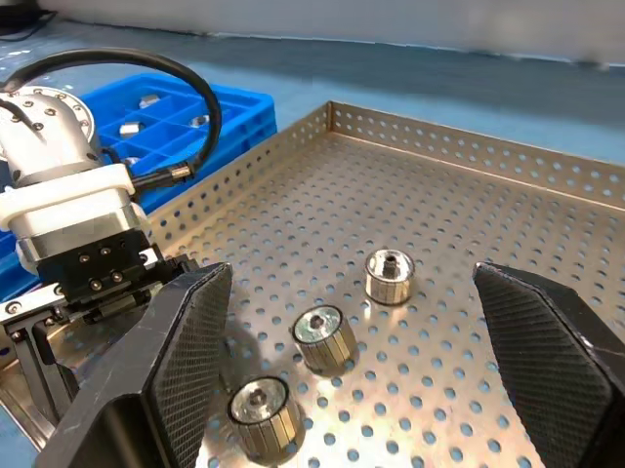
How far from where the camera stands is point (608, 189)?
31.4 centimetres

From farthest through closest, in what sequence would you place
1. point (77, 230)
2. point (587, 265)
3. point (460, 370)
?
point (587, 265) → point (460, 370) → point (77, 230)

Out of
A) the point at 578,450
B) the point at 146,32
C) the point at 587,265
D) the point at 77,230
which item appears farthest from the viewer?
the point at 146,32

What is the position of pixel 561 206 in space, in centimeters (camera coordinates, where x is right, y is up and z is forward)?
(21.5, 2.4, 32.0)

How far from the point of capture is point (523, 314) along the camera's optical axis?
0.079 m

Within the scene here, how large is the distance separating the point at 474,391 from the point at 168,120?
15.23 inches

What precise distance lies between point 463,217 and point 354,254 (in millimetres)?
101

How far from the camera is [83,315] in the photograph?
0.203 m

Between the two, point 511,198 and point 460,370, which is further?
point 511,198

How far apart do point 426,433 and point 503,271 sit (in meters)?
0.139

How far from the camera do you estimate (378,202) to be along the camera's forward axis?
34.1cm

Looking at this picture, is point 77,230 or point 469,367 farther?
point 469,367

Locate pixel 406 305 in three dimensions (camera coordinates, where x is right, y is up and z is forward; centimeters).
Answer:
(6.7, -4.7, 25.3)

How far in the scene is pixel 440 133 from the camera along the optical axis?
1.248 feet

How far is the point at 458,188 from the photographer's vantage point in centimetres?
34.8

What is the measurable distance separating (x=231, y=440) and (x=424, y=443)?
0.097 meters

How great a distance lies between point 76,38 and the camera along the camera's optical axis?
89.4 centimetres

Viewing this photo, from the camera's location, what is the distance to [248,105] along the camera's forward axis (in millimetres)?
426

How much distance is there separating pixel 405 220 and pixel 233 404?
0.653 feet

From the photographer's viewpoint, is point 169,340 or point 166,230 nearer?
point 169,340

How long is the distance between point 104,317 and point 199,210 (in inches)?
5.40

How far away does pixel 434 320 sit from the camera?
245 mm

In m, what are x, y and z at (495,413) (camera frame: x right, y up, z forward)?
(0.098, -0.093, 0.196)
